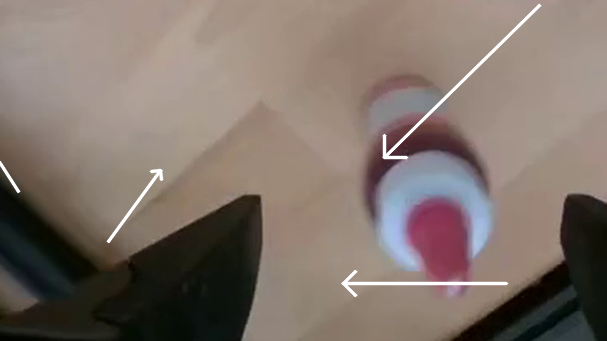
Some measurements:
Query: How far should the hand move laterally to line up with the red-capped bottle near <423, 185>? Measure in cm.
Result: 1.2 cm to the right.
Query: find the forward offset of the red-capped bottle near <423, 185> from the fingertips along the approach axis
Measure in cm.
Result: ~4.3 cm.
